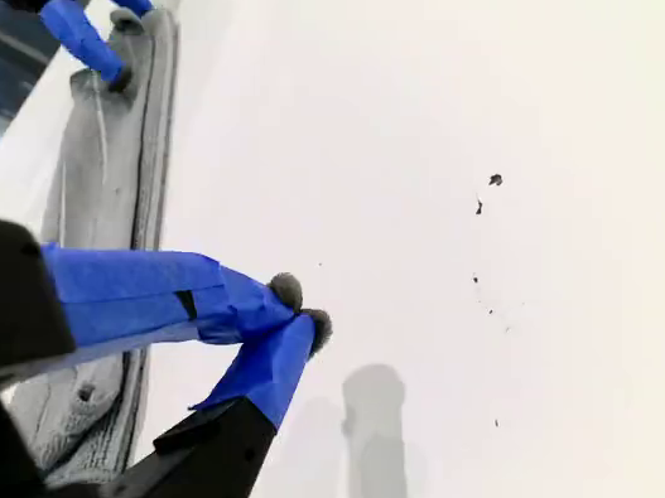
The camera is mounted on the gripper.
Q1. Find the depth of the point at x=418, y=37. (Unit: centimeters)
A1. Approximately 20.2 cm.

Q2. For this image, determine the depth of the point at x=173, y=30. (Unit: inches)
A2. Approximately 15.3 in.

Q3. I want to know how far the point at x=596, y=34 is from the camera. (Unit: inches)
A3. Approximately 5.9 in.

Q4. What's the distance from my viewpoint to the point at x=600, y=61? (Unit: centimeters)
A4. Approximately 14.6 cm.

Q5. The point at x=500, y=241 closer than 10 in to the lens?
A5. Yes.

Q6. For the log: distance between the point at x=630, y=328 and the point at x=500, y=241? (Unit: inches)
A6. Approximately 1.6 in.

